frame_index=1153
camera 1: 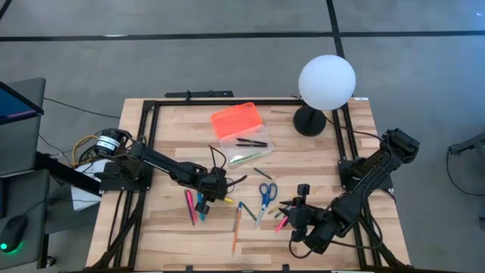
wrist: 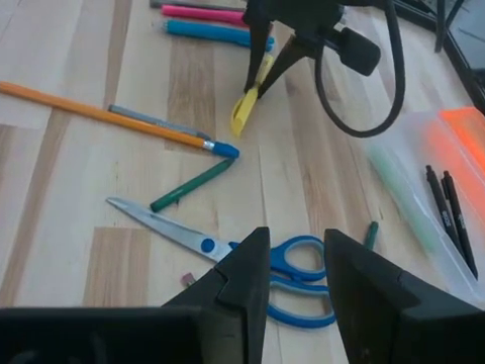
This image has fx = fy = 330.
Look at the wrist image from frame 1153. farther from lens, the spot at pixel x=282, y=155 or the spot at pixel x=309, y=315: spot at pixel x=282, y=155
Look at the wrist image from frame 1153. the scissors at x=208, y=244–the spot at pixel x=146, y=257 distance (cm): 4.6
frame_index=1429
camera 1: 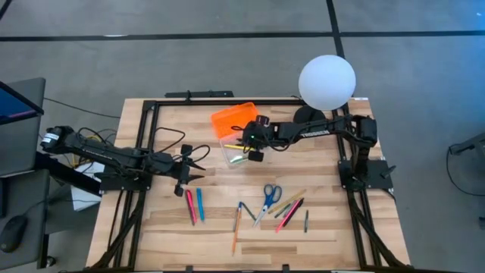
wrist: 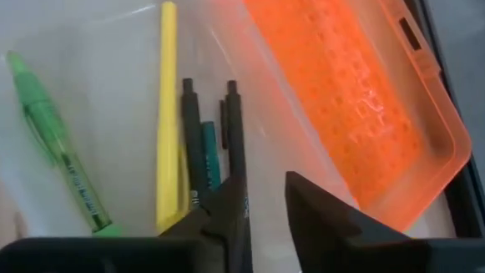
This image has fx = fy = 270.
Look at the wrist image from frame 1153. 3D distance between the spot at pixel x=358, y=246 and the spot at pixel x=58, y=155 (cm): 23.7
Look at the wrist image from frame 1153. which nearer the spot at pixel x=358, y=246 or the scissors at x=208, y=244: spot at pixel x=358, y=246
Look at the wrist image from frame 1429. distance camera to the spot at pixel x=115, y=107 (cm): 15.2
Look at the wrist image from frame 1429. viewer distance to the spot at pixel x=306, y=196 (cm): 8.1
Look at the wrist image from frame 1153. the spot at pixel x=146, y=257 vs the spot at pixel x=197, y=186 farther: spot at pixel x=197, y=186
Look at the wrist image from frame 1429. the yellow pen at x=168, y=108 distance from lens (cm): 15.2
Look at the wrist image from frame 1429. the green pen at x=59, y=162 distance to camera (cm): 13.4
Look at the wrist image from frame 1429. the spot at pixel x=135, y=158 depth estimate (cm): 15.1
